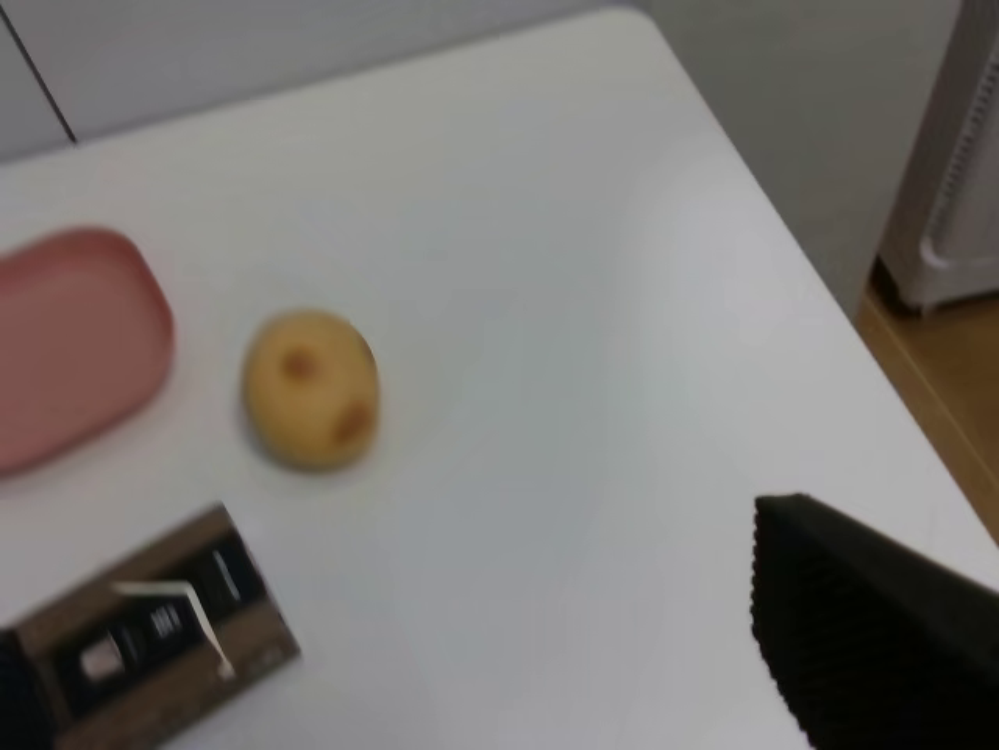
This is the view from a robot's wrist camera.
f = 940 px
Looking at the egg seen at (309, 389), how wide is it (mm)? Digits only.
58
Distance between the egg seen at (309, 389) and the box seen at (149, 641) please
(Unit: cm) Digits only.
11.2
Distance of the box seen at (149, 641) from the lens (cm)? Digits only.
34.2
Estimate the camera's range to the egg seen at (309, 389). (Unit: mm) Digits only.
389
